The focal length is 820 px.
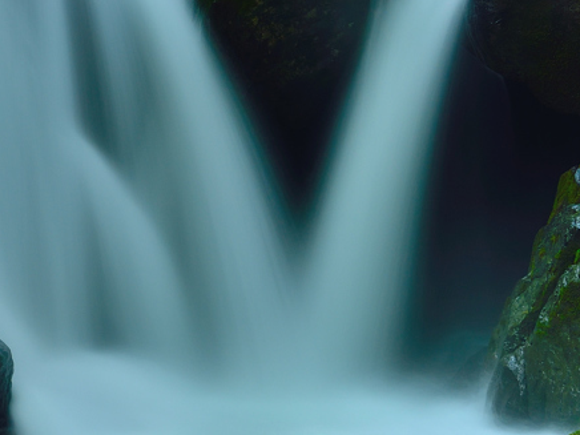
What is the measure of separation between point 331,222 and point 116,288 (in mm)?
3022

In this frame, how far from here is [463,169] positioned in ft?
36.2

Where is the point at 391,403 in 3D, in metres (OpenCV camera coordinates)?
(1.10, 2.09, 9.52)

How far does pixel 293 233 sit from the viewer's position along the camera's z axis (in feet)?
36.9

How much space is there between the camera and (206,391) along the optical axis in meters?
9.31

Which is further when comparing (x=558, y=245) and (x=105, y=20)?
(x=105, y=20)

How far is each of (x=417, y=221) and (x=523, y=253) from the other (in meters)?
1.47

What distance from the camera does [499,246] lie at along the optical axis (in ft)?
37.5

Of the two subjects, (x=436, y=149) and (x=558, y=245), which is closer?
(x=558, y=245)

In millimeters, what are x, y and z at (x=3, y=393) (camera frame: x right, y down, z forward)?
(-2517, 1549, 6952)

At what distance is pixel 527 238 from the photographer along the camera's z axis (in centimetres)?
1121

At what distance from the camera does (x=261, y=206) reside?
36.6 feet

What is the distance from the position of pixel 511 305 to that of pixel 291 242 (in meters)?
3.05

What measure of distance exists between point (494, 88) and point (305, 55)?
2.31m

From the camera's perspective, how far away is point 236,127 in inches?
438

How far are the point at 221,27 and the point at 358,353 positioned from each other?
14.7ft

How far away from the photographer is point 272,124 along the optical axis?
11.3 metres

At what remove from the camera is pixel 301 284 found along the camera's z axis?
10.8 meters

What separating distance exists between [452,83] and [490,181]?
152 cm

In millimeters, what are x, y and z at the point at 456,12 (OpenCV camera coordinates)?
(1901, -2395, 10133)

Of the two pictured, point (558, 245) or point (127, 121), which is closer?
point (558, 245)
